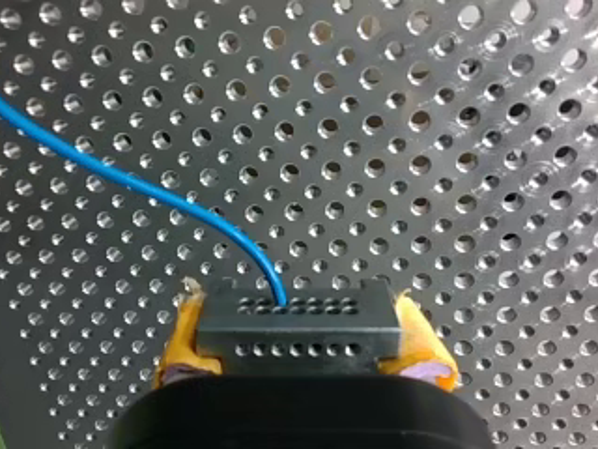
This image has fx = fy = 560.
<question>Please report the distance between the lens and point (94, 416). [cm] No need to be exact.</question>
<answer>around 35 cm</answer>
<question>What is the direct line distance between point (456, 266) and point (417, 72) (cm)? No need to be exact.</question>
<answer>around 10 cm</answer>
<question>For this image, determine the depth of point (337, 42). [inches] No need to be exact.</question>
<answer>around 9 in</answer>
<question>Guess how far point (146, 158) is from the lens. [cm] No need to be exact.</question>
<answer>around 28 cm</answer>
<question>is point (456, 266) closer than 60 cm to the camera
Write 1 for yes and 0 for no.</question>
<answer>1</answer>
